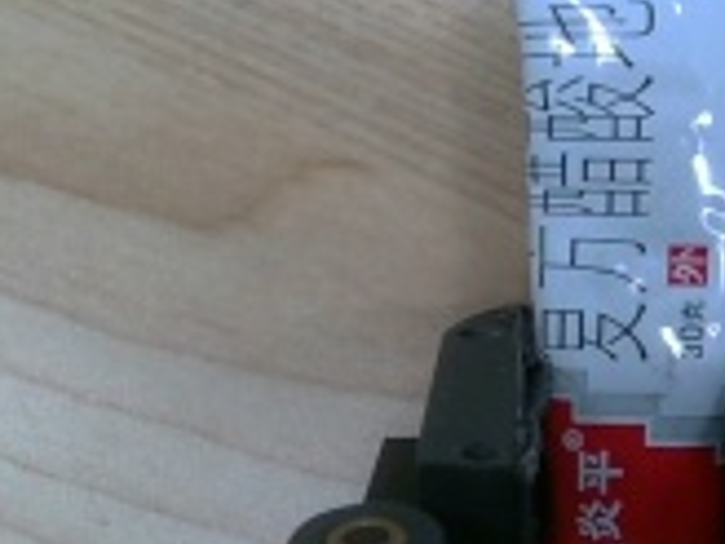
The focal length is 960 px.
[INFO] can see the white ointment tube: 1
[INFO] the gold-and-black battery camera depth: Gold-and-black battery not visible
